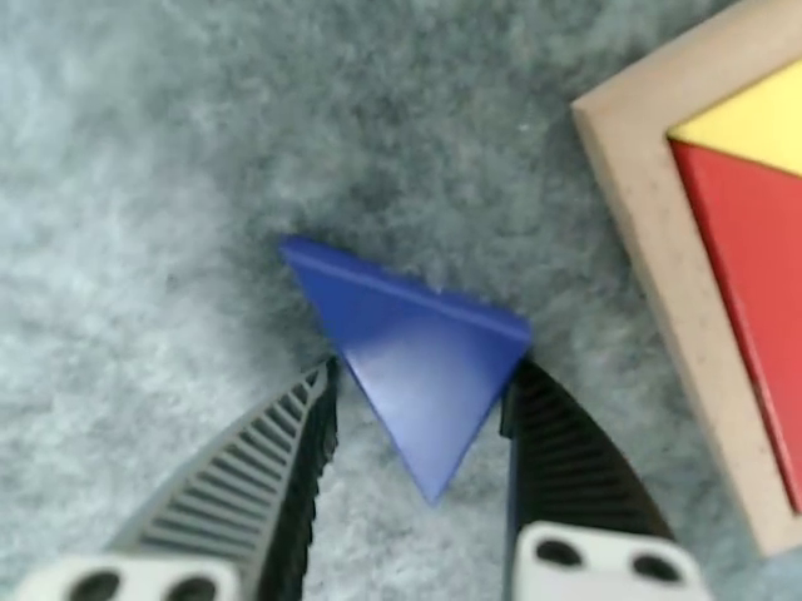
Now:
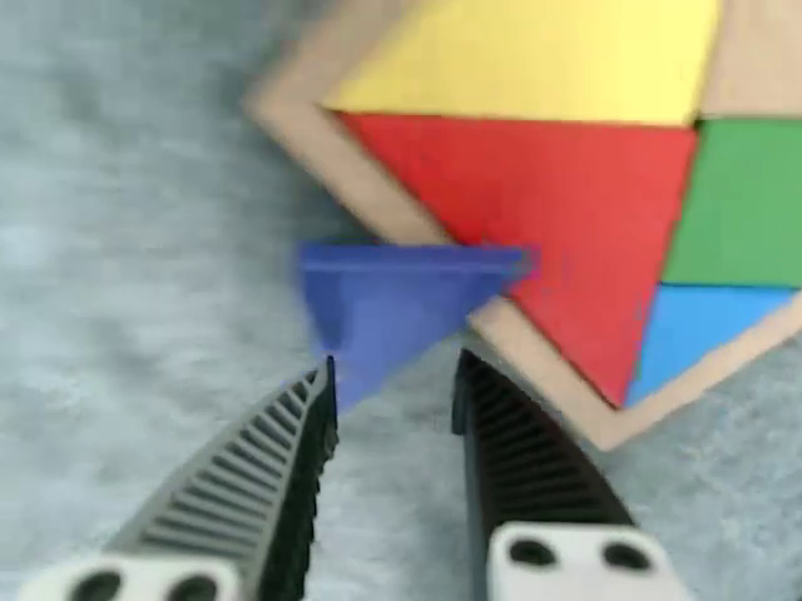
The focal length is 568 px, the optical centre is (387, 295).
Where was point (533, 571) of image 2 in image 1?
on the gripper
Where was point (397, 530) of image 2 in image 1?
out of view
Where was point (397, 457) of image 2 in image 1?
hidden
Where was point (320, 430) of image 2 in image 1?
on the gripper
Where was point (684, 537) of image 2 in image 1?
out of view
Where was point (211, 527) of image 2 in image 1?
on the gripper
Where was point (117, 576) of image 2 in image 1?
on the gripper
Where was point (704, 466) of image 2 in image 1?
out of view
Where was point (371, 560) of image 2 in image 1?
out of view
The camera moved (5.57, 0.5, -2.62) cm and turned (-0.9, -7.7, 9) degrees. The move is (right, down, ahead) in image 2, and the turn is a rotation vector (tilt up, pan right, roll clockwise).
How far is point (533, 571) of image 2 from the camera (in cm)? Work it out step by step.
Same point in image 1: it moves with the camera, so can't triangulate
Depth by eye ≈ 6.9 cm
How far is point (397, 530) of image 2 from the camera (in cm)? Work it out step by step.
Same point in image 1: out of view, so can't triangulate
Depth by eye ≈ 16.7 cm
